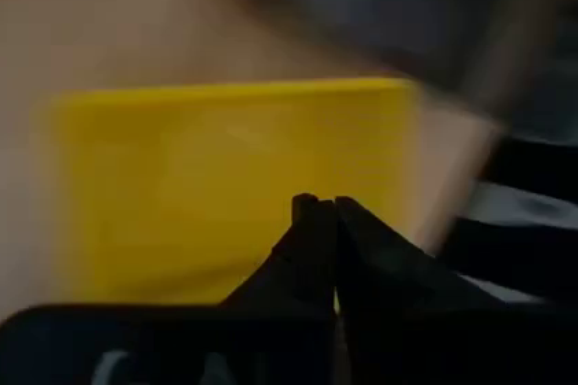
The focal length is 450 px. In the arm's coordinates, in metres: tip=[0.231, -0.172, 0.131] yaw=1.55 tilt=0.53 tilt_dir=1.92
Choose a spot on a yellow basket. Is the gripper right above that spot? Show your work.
Yellow basket: pixel (190, 159)
Spot straight below the gripper: (185, 141)
Error right in the image ≈ 0.002 m
Error up in the image ≈ -0.010 m
Image right, in the arm's axes = (cos(yaw), sin(yaw)) = (cos(1.55), sin(1.55)) = (0.021, 1.000)
Image up, in the arm's axes = (-sin(yaw), cos(yaw)) = (-1.000, 0.021)
Move = error right * image right + error up * image up = 0.002 * (0.021, 1.000) + (-0.010) * (-1.000, 0.021) = (0.010, 0.002) m
Goal = tip + move = (0.231, -0.172) + (0.010, 0.002) = (0.241, -0.170) m
Length of the move = sqrt(0.010^2 + 0.002^2) = 0.010 m
Lined up (within 0.02 m)? 0.010 < 0.02, so yes
